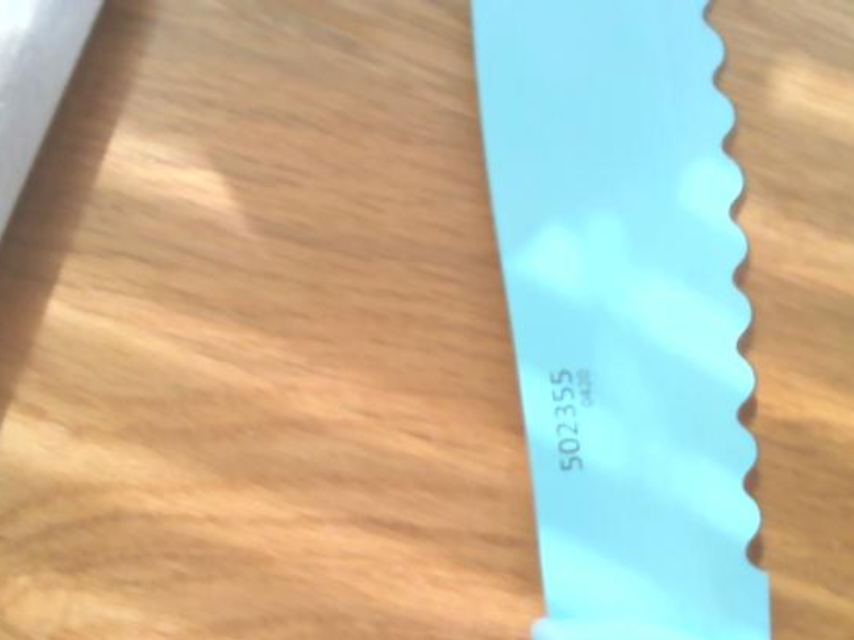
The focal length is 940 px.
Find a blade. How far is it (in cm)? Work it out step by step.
Position in the image: (617, 344)
Opposite edges: (515, 344), (749, 318)
Span in the image = √((749 − 515)² + (344 − 318)²) = 235 px
True span ≈ 3.5 cm
Distance from the camera = focal length × true span ÷ span in the image = 940 × 3.5 ÷ 235 = 14.0 cm
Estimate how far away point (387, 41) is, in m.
0.146
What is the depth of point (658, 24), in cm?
14.2
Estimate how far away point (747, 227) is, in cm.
14.4
